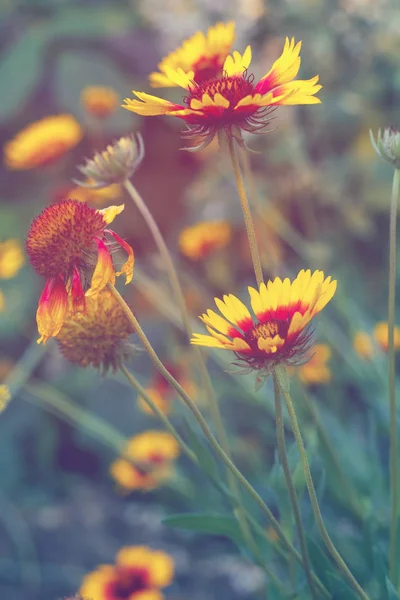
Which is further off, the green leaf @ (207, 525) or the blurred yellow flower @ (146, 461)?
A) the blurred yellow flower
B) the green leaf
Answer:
A
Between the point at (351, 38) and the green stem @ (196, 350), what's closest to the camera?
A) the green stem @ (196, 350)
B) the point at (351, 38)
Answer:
A
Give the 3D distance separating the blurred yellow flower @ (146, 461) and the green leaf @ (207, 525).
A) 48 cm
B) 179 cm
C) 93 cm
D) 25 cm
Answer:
D
